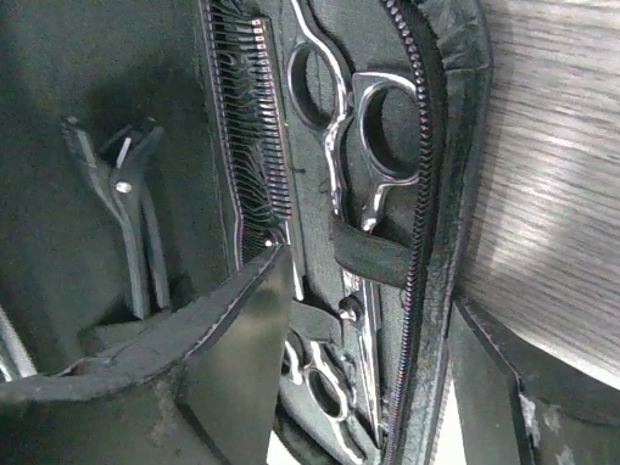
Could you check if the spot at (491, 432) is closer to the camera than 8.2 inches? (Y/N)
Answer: Y
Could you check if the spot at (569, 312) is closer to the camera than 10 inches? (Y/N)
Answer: Y
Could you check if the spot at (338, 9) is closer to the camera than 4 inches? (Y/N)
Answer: N
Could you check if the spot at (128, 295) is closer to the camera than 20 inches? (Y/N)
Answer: Y
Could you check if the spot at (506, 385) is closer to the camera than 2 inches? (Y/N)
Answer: N
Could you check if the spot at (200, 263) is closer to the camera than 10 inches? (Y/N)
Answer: Y
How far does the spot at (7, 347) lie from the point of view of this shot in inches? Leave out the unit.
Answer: 6.6
